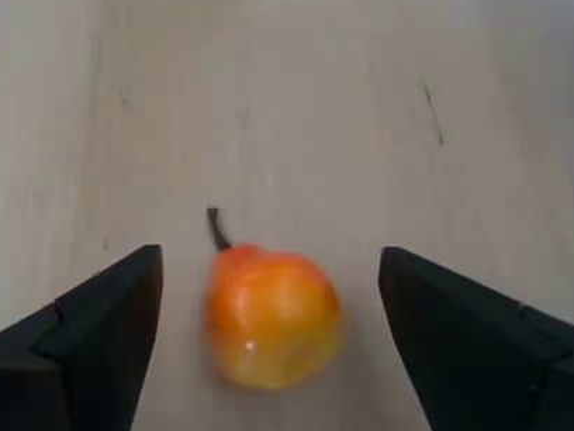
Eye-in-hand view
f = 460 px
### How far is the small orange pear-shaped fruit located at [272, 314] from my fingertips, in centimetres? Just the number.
1.5

